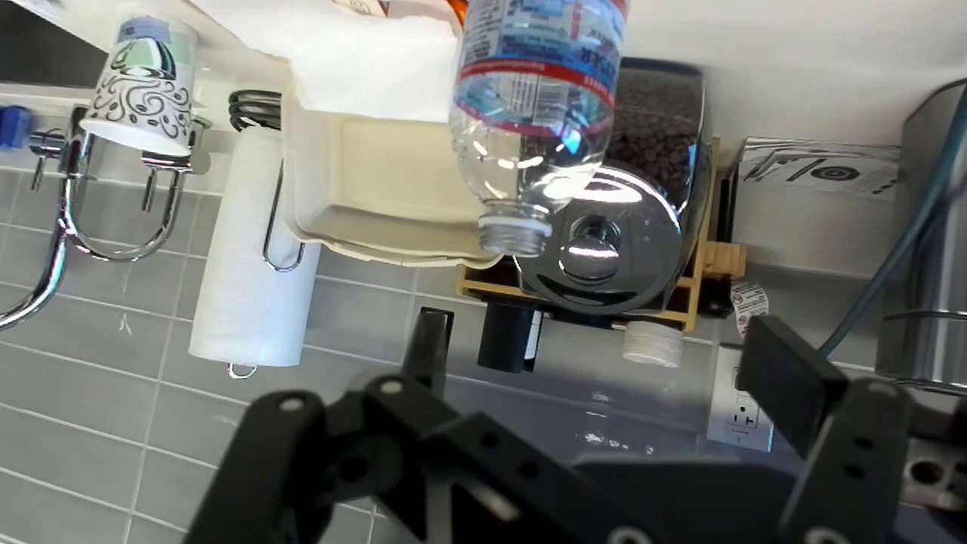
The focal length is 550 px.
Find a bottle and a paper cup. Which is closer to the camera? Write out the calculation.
Bottle: pixel (532, 108), depth: about 19.0 cm
Paper cup: pixel (139, 112), depth: about 48.2 cm
Depths: 19.0 < 48.2
Closer: bottle
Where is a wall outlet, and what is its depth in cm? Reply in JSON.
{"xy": [740, 424], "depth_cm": 63.5}
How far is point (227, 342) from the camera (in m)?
0.639
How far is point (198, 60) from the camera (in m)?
0.594
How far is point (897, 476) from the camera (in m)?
0.084
